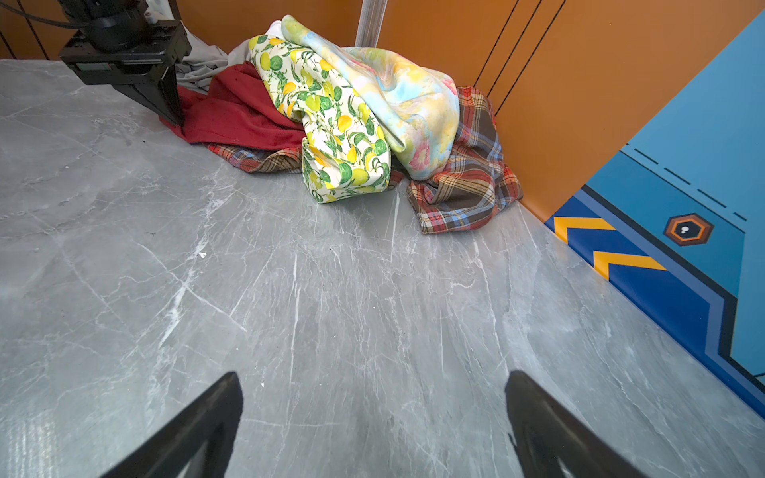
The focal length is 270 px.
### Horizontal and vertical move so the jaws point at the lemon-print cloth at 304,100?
Left 3.5 in, up 2.8 in.

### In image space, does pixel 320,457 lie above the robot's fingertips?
No.

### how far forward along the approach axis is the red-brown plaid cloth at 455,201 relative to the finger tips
12.4 in.

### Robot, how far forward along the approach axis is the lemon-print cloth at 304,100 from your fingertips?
13.3 in.

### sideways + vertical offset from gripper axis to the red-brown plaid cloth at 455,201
Right 5.0 in, down 2.2 in.

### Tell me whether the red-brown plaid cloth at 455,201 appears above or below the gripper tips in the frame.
Above.

